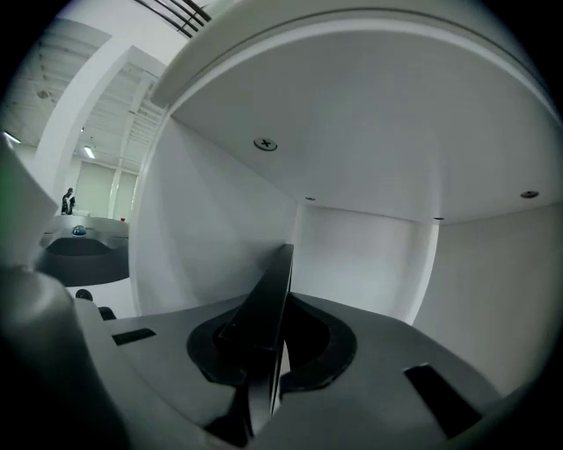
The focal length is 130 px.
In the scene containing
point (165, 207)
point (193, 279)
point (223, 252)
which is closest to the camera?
point (165, 207)

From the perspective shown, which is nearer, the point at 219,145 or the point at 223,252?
the point at 219,145

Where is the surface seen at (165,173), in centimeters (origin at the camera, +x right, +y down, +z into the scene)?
(-6.4, -2.8, 5.8)

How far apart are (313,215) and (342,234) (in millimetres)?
62

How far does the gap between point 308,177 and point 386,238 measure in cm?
17.9

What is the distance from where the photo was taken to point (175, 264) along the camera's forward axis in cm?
7.1

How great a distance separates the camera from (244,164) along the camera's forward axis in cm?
10.6

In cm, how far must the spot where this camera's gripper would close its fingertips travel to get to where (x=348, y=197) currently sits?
12.5

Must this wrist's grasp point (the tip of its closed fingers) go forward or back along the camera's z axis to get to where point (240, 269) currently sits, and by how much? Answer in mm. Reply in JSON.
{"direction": "forward", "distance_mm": 24}

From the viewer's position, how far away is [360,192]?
0.121 meters

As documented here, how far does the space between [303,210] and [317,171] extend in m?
0.145

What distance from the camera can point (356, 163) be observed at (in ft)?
0.244

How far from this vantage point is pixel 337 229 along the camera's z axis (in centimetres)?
22.4

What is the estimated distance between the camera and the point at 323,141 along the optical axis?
0.062 meters

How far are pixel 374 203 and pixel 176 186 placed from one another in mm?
190

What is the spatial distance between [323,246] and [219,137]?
8.66 inches

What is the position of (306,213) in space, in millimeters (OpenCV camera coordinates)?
(48, -21, 245)

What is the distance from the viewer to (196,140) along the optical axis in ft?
0.220

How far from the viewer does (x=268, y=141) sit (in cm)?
8.5

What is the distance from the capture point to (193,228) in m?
0.079

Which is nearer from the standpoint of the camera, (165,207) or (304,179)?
(165,207)

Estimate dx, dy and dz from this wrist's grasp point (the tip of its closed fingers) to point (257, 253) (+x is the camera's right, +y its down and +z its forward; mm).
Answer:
(-20, -19, 45)

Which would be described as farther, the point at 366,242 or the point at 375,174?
the point at 366,242

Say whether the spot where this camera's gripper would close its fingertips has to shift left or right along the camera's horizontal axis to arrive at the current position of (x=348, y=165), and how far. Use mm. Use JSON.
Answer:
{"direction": "right", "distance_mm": 52}

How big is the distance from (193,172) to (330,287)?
0.835 ft

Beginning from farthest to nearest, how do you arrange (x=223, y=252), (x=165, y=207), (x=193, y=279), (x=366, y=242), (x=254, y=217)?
(x=366, y=242) > (x=254, y=217) > (x=223, y=252) > (x=193, y=279) > (x=165, y=207)

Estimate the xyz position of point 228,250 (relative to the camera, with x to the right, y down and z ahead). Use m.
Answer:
(-0.046, 0.022, 0.111)
